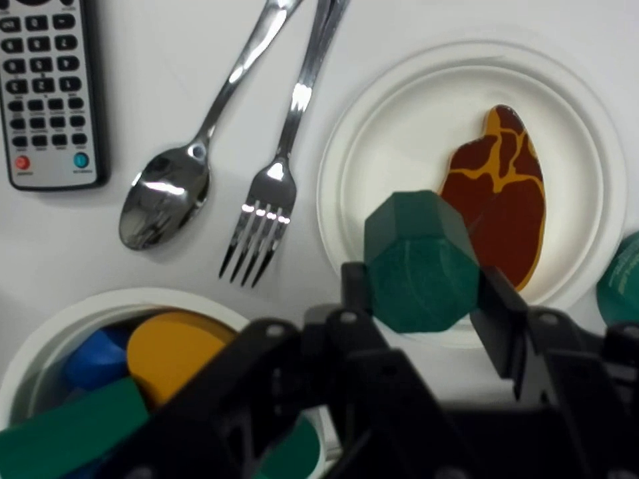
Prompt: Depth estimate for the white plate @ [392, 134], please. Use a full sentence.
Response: The white plate @ [392, 134] is at a depth of 247 mm.

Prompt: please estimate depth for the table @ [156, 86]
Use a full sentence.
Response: In this image, the depth of the table @ [156, 86] is roughly 259 mm.

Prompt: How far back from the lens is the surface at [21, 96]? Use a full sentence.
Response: The distance from the camera to the surface at [21, 96] comes out to 246 mm.

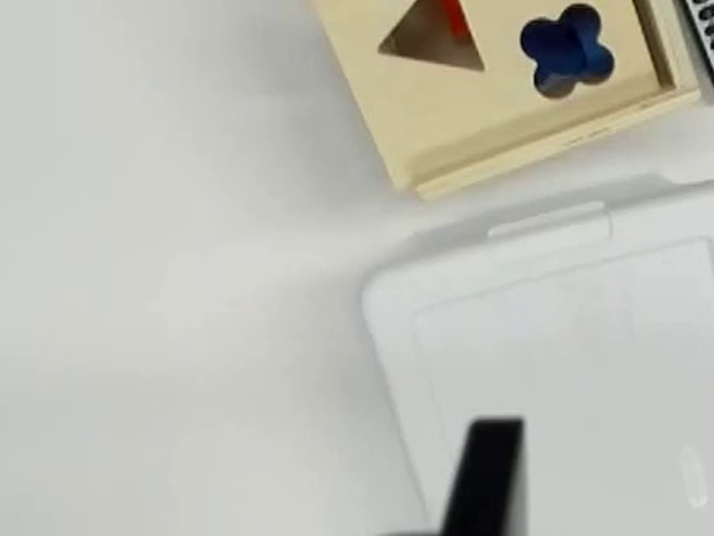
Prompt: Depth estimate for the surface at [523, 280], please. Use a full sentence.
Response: The surface at [523, 280] is at a depth of 596 mm.

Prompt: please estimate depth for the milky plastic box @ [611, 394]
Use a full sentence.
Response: In this image, the depth of the milky plastic box @ [611, 394] is roughly 621 mm.

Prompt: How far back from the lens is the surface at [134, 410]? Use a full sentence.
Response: The distance from the camera to the surface at [134, 410] comes out to 769 mm.

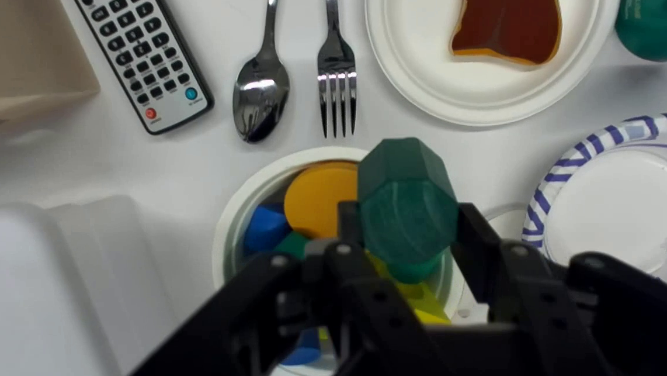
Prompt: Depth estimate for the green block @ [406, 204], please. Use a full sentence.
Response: The green block @ [406, 204] is at a depth of 155 mm.

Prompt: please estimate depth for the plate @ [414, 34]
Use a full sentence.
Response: In this image, the depth of the plate @ [414, 34] is roughly 274 mm.

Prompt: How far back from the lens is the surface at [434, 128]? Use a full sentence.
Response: The distance from the camera to the surface at [434, 128] comes out to 293 mm.

